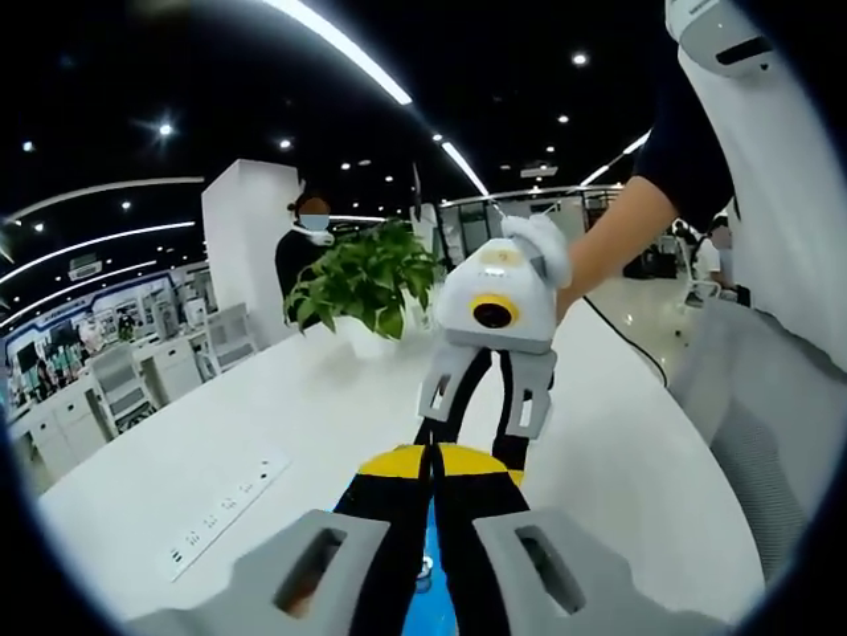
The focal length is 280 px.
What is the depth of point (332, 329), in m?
0.674
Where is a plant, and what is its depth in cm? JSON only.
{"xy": [363, 274], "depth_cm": 59.0}
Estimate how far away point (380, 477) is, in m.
0.081
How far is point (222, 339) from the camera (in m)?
1.991
